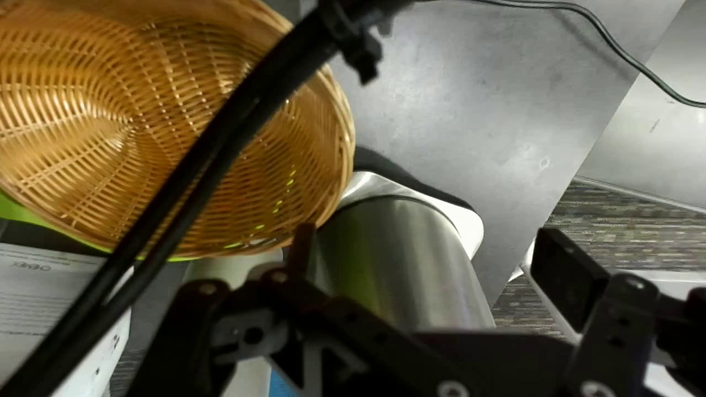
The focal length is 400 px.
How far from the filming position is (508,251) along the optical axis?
1.413 ft

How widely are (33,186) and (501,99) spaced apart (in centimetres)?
34.4

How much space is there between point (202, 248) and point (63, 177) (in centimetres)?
10.4

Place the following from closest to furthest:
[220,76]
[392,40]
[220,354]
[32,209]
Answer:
[220,354] → [220,76] → [32,209] → [392,40]

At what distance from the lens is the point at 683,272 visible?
1.842 metres

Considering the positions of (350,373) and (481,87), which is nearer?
(350,373)

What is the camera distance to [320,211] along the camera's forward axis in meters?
0.214

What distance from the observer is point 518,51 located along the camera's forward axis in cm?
32.2

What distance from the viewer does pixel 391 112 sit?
338 mm

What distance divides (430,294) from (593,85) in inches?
8.91

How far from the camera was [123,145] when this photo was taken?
276 mm

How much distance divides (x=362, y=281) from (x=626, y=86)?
0.910 feet

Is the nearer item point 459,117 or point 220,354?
point 220,354

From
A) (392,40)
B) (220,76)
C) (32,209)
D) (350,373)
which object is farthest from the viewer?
(392,40)

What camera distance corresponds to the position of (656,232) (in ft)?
5.621

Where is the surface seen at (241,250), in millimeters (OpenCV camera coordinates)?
(-70, 31, 250)

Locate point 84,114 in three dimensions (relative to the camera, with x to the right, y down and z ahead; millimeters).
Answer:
(-174, -55, 262)

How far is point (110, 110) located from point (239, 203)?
102 mm

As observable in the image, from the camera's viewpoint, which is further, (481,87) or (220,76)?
(481,87)

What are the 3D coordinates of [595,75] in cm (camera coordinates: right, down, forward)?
(20.0, -10.3, 33.6)

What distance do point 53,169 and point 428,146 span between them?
27.8cm

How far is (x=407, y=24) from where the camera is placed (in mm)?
304

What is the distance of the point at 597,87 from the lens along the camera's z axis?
1.121 feet
